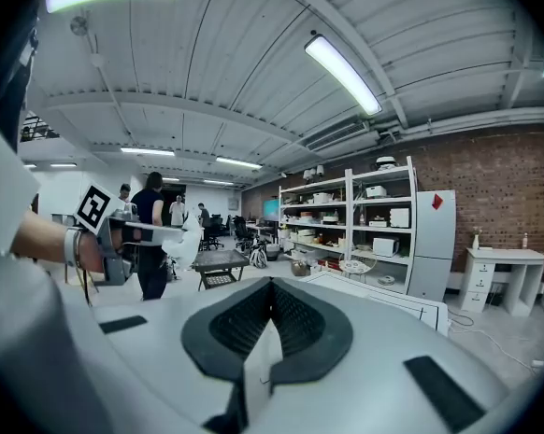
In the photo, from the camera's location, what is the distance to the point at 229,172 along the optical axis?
531.2cm

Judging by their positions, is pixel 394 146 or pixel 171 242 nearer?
pixel 171 242

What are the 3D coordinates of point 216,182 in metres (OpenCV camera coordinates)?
(-2.345, -1.445, 5.602)

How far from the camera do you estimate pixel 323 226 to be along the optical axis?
8.533 ft

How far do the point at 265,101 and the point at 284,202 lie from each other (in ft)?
8.422

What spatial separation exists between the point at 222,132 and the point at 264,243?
9.632 ft

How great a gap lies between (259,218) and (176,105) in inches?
186.31

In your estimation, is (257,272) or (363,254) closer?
(363,254)

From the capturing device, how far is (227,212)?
20.695 feet

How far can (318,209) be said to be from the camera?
3.444 metres

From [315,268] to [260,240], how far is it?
2.412 metres

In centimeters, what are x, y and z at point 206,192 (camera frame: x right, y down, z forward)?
(-295.2, -107.2, 591.9)

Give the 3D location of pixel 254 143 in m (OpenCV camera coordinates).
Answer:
(-0.413, -1.743, 3.069)

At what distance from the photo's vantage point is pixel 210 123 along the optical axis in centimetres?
223.6

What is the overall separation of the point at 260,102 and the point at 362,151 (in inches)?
84.09

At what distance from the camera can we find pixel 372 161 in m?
2.310

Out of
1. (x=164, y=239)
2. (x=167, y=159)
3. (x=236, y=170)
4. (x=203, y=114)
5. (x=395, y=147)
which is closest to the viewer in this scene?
(x=164, y=239)

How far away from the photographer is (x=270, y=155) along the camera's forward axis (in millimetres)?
3577

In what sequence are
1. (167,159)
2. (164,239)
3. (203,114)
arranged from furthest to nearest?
(167,159) > (203,114) > (164,239)

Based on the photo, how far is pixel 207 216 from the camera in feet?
13.902

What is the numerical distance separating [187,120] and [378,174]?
3.364 meters

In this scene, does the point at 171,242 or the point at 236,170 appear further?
the point at 236,170

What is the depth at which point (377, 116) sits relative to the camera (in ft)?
5.591
